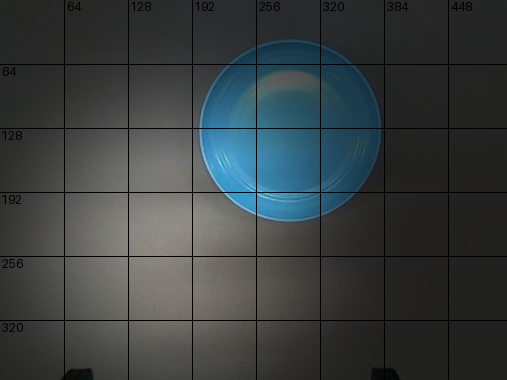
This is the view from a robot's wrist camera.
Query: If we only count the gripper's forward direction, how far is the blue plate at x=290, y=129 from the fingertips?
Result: about 37cm
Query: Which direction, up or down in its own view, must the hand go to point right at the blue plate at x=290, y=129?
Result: up
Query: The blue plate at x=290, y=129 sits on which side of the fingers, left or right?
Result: right
